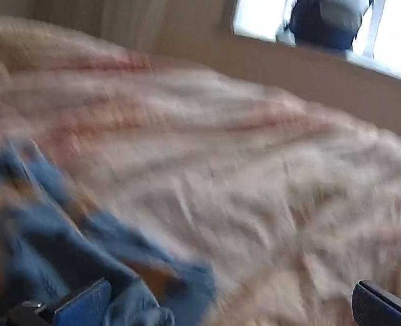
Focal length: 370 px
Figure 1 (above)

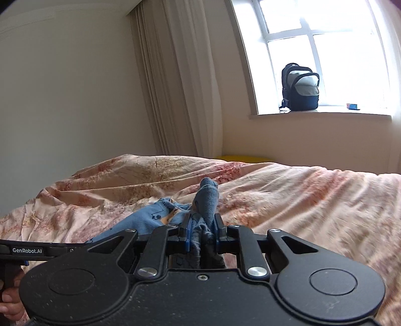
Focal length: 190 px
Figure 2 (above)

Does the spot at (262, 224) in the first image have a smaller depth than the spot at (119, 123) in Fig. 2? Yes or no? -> yes
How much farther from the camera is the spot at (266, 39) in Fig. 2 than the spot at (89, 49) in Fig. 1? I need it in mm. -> 1164
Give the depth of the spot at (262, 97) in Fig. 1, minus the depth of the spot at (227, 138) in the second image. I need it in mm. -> -1328
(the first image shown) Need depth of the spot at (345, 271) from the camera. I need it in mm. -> 211
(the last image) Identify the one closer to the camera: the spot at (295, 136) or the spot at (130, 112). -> spot at (295, 136)
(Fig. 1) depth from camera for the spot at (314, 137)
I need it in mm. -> 380
